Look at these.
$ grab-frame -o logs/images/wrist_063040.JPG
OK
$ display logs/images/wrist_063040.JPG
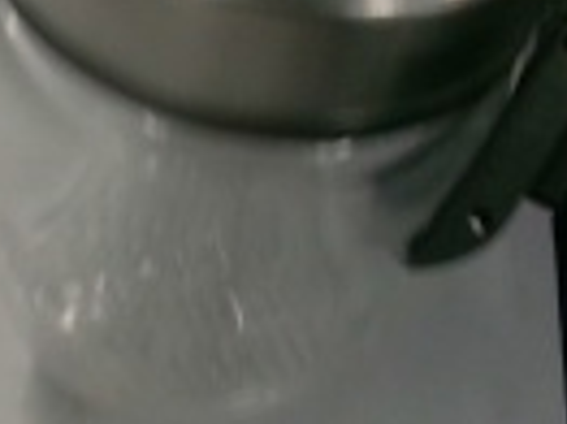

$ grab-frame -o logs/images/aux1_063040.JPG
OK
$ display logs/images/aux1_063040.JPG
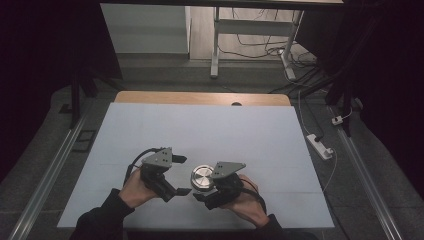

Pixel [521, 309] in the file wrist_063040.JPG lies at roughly 9.8 in from the camera.
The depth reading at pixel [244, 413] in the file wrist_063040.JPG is 8.5 in.
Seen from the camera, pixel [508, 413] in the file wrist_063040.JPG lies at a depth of 9.2 in.
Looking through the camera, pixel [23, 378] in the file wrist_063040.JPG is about 8.2 in away.
